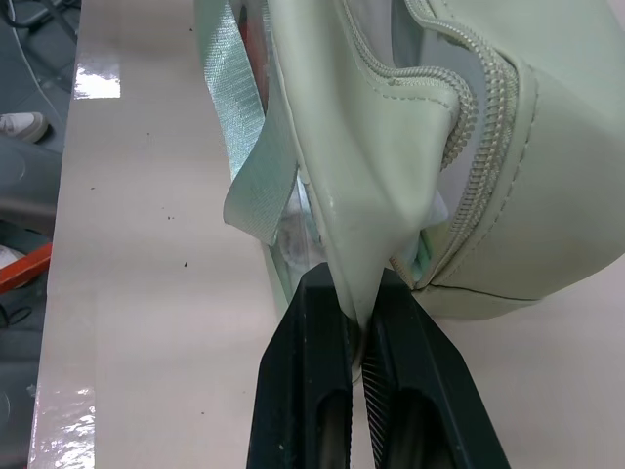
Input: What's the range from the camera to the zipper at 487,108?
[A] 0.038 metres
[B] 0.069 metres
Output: B
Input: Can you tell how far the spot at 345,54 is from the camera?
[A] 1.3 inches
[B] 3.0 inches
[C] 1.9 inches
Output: B
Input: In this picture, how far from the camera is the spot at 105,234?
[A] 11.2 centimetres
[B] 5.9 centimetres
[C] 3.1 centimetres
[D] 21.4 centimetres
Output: D
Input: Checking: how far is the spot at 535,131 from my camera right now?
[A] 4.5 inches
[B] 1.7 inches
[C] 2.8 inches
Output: C
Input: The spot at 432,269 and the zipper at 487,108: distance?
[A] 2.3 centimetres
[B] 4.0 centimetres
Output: B
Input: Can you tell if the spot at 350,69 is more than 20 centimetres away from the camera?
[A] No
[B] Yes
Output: A
